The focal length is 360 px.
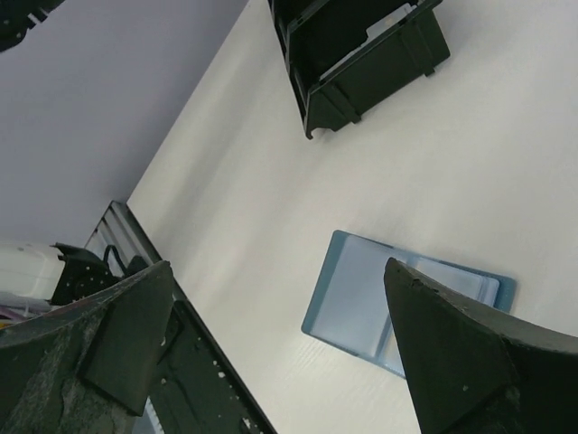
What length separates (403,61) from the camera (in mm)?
361

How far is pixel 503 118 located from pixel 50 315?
1.171 feet

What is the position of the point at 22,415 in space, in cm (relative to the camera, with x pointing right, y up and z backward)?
(-4.8, -3.5, -6.3)

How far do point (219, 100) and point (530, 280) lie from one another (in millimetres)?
542

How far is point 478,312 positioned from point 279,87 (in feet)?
1.64

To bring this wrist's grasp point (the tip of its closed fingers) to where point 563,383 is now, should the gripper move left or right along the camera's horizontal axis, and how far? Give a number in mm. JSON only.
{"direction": "right", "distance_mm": 47}

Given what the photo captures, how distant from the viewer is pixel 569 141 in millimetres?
276

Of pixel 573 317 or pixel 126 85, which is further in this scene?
pixel 126 85

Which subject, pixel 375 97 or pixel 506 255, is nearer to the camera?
pixel 506 255

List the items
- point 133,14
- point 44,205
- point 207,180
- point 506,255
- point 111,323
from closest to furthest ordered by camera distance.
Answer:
point 111,323, point 506,255, point 207,180, point 133,14, point 44,205

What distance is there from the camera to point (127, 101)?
27.48 inches

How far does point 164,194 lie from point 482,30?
1.737 ft

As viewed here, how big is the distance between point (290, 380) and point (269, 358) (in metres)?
0.04

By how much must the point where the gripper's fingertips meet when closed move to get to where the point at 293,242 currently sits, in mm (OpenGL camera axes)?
(9, -6, -267)

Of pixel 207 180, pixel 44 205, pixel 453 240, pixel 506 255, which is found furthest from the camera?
pixel 44 205

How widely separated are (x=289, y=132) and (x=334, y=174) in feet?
0.37

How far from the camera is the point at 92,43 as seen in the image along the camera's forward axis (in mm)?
622

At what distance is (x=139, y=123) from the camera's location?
731 millimetres

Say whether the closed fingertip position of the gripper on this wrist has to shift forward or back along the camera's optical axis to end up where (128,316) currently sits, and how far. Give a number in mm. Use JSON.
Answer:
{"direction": "back", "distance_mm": 45}

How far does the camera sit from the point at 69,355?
0.07 m

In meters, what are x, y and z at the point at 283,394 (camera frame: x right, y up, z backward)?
(-0.006, -0.177, -0.357)

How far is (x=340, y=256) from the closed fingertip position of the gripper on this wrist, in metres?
0.18

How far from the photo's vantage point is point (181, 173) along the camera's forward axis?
62.5 centimetres

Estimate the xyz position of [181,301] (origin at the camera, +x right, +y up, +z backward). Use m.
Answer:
(-0.154, -0.117, -0.508)

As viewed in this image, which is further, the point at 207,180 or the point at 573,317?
the point at 207,180

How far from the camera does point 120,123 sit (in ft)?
2.32

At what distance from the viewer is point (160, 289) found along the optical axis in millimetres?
131
